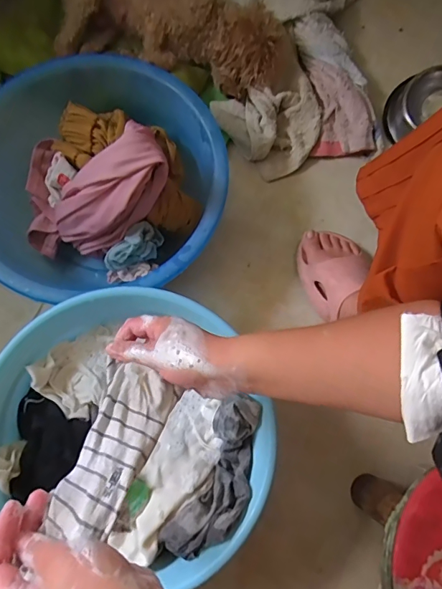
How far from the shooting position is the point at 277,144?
2.362 ft

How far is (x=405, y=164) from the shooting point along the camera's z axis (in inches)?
18.27

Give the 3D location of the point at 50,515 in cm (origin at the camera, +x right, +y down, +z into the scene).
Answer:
(-12.1, 15.7, 30.0)

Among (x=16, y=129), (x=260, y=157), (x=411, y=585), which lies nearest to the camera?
(x=411, y=585)

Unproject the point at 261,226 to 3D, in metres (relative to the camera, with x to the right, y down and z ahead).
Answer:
(0.067, -0.113, 0.702)

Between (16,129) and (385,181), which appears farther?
(16,129)

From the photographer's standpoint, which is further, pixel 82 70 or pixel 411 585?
pixel 82 70

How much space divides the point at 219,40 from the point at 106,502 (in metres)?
0.67

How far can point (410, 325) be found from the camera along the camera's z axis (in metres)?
0.28

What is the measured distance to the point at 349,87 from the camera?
724 mm

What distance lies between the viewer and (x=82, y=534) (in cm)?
28.1

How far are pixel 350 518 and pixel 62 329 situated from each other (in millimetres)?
464

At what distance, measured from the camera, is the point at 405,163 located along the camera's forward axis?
0.46 metres

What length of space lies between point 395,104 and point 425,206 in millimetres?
436

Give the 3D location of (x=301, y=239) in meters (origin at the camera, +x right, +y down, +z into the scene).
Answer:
(0.127, -0.087, 0.670)

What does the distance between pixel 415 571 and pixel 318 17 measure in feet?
2.70

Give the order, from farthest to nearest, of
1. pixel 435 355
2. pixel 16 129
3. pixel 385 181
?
pixel 16 129
pixel 385 181
pixel 435 355

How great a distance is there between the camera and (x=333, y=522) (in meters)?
0.58

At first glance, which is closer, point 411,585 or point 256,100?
point 411,585

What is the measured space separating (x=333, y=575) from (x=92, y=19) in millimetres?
930

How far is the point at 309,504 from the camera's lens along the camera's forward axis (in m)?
0.58

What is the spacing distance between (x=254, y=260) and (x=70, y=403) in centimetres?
34.4

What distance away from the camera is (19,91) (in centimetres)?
62.2
